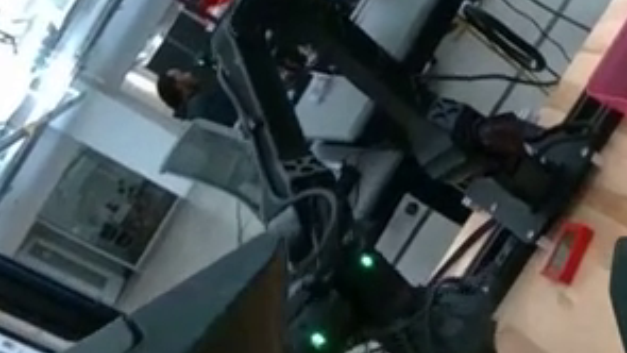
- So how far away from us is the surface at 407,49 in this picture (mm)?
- ~1152 mm.
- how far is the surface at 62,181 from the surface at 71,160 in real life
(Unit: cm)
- ~14.7 cm.
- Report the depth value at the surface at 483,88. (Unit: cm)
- ~329.8 cm.
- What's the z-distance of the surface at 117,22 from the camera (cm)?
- ~455.8 cm.
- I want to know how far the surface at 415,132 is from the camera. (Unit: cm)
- ~71.6 cm.
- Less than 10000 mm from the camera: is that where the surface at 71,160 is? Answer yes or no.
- Yes.
